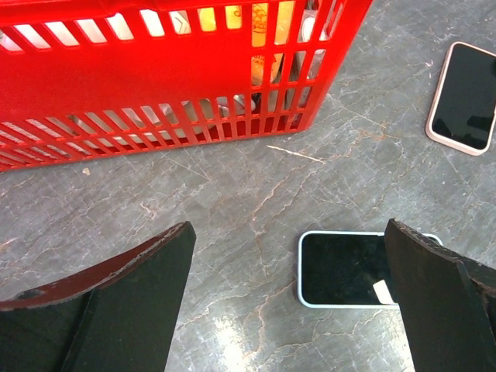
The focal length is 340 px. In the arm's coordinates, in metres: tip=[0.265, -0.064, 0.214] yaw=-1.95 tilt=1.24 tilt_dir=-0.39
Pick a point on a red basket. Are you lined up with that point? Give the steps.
Red basket: pixel (81, 91)
Spot straight below the gripper: (286, 276)
Gap right in the picture ≈ -0.147 m
Gap up in the picture ≈ 0.113 m
Picture right, in the arm's axes = (cos(yaw), sin(yaw)) = (cos(-1.95), sin(-1.95)) = (-0.370, -0.929)
Picture up, in the arm's axes = (-sin(yaw), cos(yaw)) = (0.929, -0.370)
Move = gap right × picture right + gap up × picture up = -0.147 × (-0.370, -0.929) + 0.113 × (0.929, -0.370) = (0.159, 0.095) m
Target = tip + move = (0.265, -0.064) + (0.159, 0.095) = (0.424, 0.031) m
Distance to move = √(0.159² + 0.095²) = 0.185 m
Lined up (within 0.02 m)? 0.185 ≥ 0.02, so no
